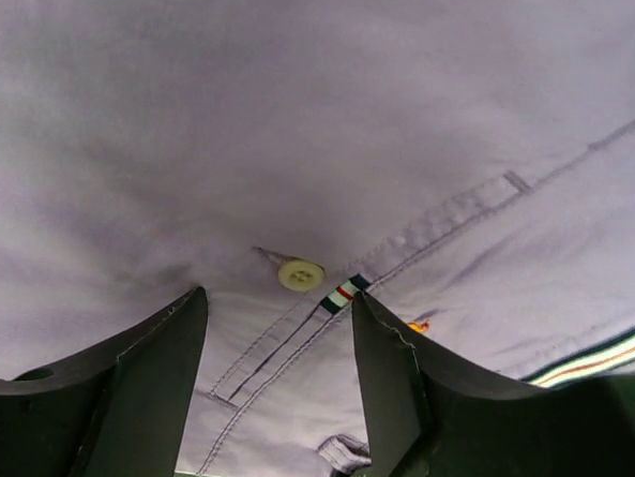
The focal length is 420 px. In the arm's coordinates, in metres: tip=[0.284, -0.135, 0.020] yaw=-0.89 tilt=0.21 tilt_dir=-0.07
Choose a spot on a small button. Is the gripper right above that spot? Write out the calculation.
Small button: at (299, 274)
Spot straight below the gripper: (278, 298)
Offset right in the image ~ 0.006 m
Offset up in the image ~ 0.017 m
Image right, in the arm's axes = (cos(yaw), sin(yaw)) = (cos(-0.89), sin(-0.89)) = (0.629, -0.777)
Image up, in the arm's axes = (-sin(yaw), cos(yaw)) = (0.777, 0.629)
Move = offset right * image right + offset up * image up = 0.006 * (0.629, -0.777) + 0.017 * (0.777, 0.629) = (0.017, 0.006) m
Goal = tip + move = (0.284, -0.135) + (0.017, 0.006) = (0.301, -0.129) m
Distance to move = sqrt(0.017**2 + 0.006**2) = 0.018 m
Lined up (within 0.02 m)? 0.018 < 0.02, so yes
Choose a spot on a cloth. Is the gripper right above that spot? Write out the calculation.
Cloth: at (429, 144)
Spot straight below the gripper: (278, 298)
Offset right in the image ~ 0.043 m
Offset up in the image ~ 0.058 m
Image right, in the arm's axes = (cos(yaw), sin(yaw)) = (cos(-0.89), sin(-0.89)) = (0.629, -0.777)
Image up, in the arm's axes = (-sin(yaw), cos(yaw)) = (0.777, 0.629)
Move = offset right * image right + offset up * image up = 0.043 * (0.629, -0.777) + 0.058 * (0.777, 0.629) = (0.072, 0.003) m
Goal = tip + move = (0.284, -0.135) + (0.072, 0.003) = (0.356, -0.132) m
Distance to move = sqrt(0.072**2 + 0.003**2) = 0.072 m
Lined up (within 0.02 m)? 0.072 >= 0.02, so no
